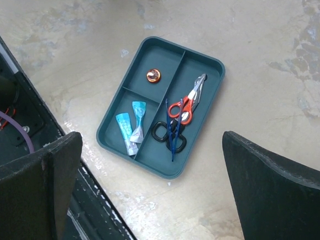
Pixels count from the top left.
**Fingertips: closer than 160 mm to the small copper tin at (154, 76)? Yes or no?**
No

